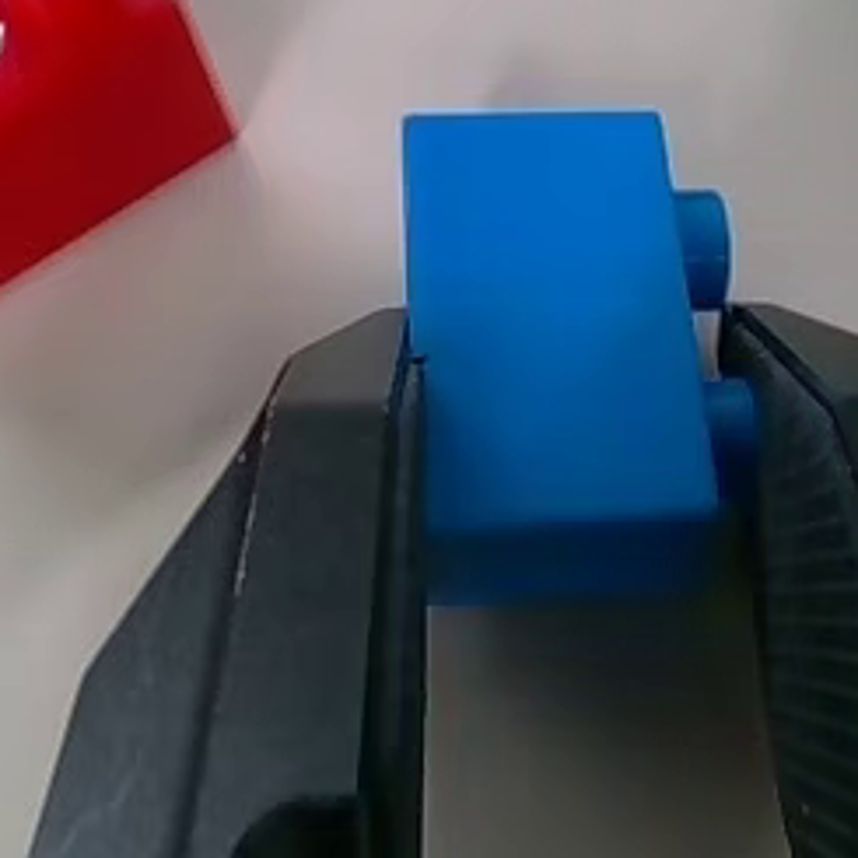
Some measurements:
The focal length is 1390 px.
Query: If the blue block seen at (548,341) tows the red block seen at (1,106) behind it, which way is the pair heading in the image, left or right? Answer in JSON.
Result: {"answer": "right"}
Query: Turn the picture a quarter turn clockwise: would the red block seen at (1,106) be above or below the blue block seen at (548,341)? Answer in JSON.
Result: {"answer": "above"}
